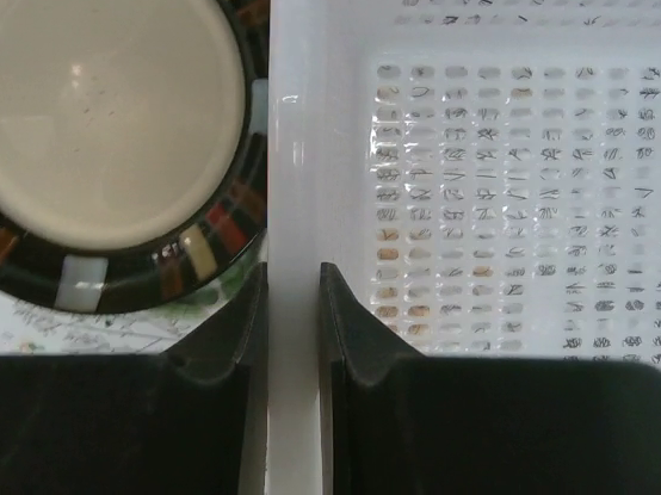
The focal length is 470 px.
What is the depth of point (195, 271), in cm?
23.6
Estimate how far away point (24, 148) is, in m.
0.25
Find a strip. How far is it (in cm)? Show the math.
Location: (84, 273)
Opposite edges: (75, 311), (87, 257)
Size in the image = sqrt((87 - 75)**2 + (311 - 257)**2) = 55 px
True size ~ 2.8 cm
Depth = focal length * true size / size in the image = 470 * 2.8 / 55 = 23.9 cm
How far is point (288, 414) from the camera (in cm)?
12.5
